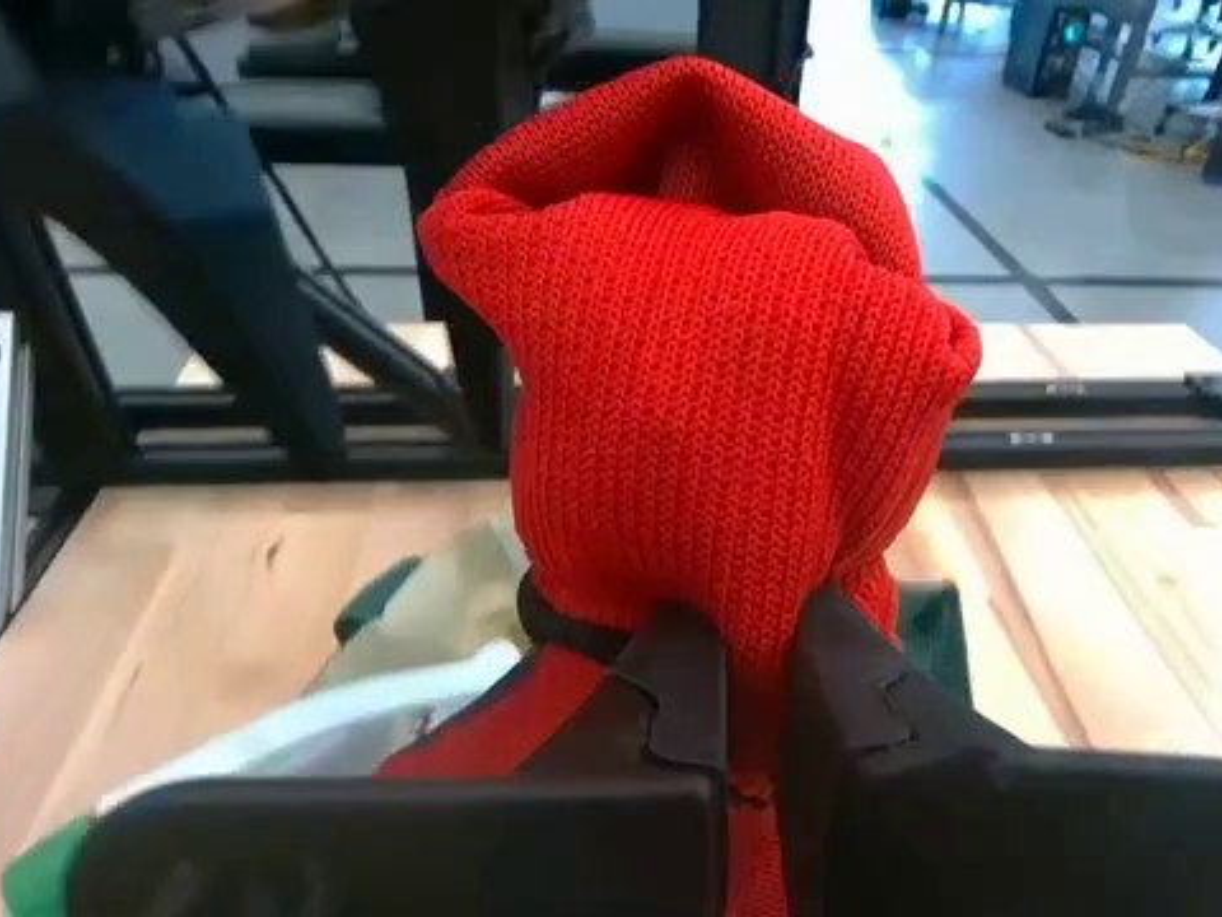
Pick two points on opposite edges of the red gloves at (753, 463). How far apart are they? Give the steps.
Actual span ≈ 6.3 cm
Endpoints: (533, 587), (980, 336)
Span in pixels = √((980 − 533)² + (587 − 336)²) = 513 px
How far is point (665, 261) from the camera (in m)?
0.091
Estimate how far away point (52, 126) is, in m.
0.115
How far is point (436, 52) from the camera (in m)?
0.119
